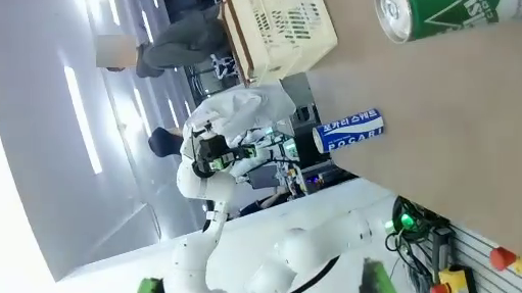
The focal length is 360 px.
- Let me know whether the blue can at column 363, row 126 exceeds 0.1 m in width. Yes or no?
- no
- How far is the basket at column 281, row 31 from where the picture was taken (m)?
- 0.741 m
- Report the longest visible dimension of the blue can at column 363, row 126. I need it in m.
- 0.138 m
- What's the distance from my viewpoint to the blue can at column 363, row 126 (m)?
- 0.670 m
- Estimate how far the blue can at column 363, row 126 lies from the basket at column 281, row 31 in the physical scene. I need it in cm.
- 27.4 cm
